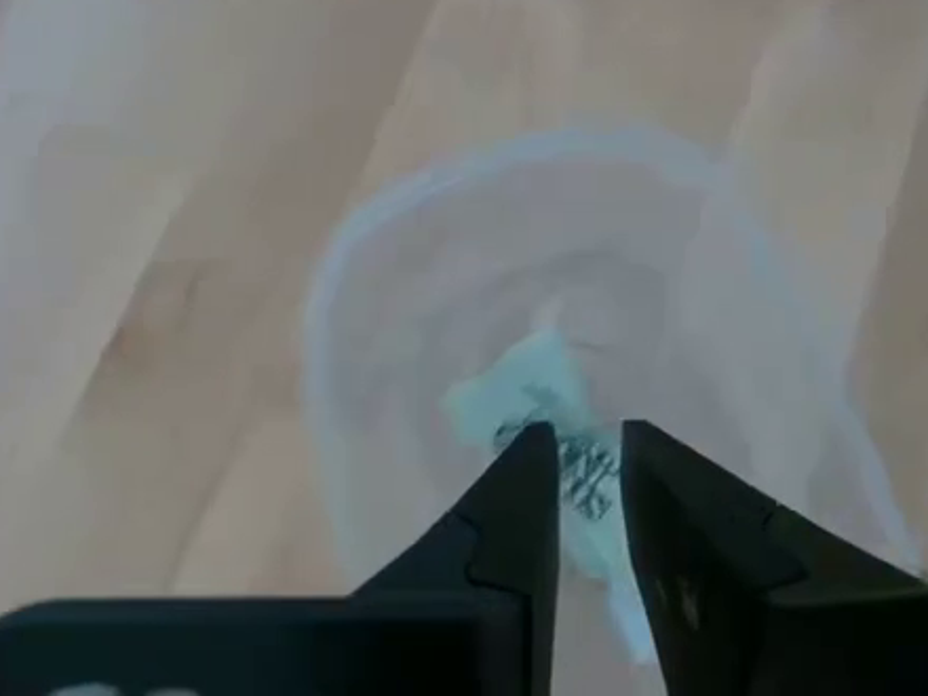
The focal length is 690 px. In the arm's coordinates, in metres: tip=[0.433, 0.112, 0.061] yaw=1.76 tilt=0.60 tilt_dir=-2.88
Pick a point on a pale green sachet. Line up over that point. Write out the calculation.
Pale green sachet: pixel (526, 401)
Going straight down, the gripper lands at: (574, 460)
Error right in the image ≈ -0.012 m
Error up in the image ≈ 0.016 m
Image right, in the arm's axes = (cos(yaw), sin(yaw)) = (cos(1.76), sin(1.76)) = (-0.188, 0.982)
Image up, in the arm's axes = (-sin(yaw), cos(yaw)) = (-0.982, -0.188)
Move = error right × image right + error up × image up = -0.012 × (-0.188, 0.982) + 0.016 × (-0.982, -0.188) = (-0.013, -0.015) m
Goal = tip + move = (0.433, 0.112) + (-0.013, -0.015) = (0.420, 0.097) m
Length of the move = √((-0.013)² + (-0.015)²) = 0.01985 m
Lined up already (within 0.02 m)? 0.01985 < 0.02, so yes
